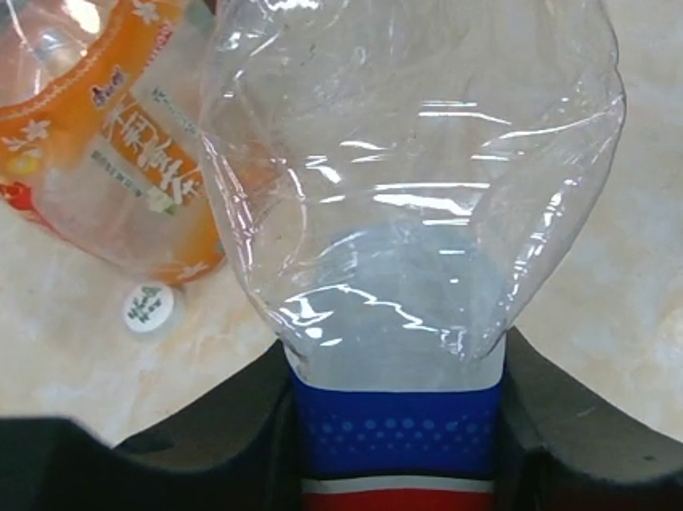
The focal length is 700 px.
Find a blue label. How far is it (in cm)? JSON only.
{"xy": [397, 433], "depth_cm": 8.8}
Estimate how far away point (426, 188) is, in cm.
9.3
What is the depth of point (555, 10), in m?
0.10
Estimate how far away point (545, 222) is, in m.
0.10
